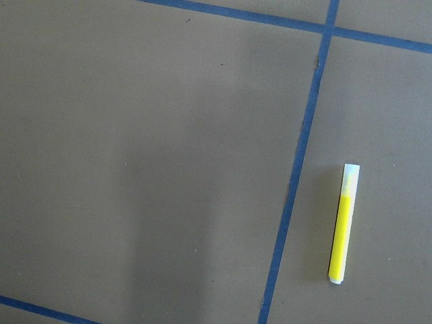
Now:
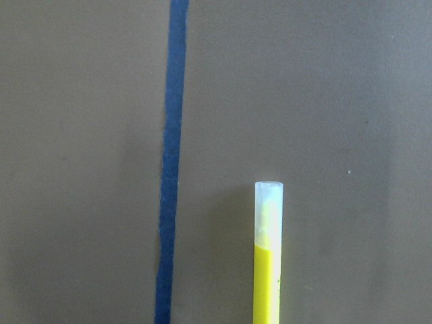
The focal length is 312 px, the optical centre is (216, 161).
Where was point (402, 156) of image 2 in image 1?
[422, 160]
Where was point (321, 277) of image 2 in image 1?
[374, 220]
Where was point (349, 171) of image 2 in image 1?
[393, 164]
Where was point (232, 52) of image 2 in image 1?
[340, 98]
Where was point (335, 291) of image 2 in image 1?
[380, 230]
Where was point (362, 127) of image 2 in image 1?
[402, 143]
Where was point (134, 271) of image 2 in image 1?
[272, 203]
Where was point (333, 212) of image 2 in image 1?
[383, 185]
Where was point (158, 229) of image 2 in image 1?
[289, 182]
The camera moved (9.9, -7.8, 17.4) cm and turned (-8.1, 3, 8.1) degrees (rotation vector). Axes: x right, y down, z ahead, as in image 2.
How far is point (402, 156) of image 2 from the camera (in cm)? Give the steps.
Same point in image 1: (422, 160)
Lens distortion: small
Corrected for the turn = (422, 160) rotated by (8.1, -3, -8.1) degrees = (397, 89)
Disparity in y = 89 − 156 = -67 px
Pixels from centre = 89 − 161 = -72 px
Depth = (focal length × move down − pixels from centre × move ahead) ÷ disparity = (312 × (-7.8) − (-72) × 17.4) ÷ (-67) = (-2433.6 − (-1252.8)) ÷ (-67) = -1180.8 ÷ (-67) = 17.6 cm
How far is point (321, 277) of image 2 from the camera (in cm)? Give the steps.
Same point in image 1: (374, 220)
Lens distortion: small
Corrected for the turn = (374, 220) rotated by (8.1, -3, -8.1) degrees = (356, 154)
Disparity in y = 154 − 277 = -123 px
Pixels from centre = 154 − 161 = -7 px
Depth = (focal length × move down − pixels from centre × move ahead) ÷ disparity = (312 × (-7.8) − (-7) × 17.4) ÷ (-123) = (-2433.6 − (-121.8)) ÷ (-123) = -2311.8 ÷ (-123) = 18.8 cm
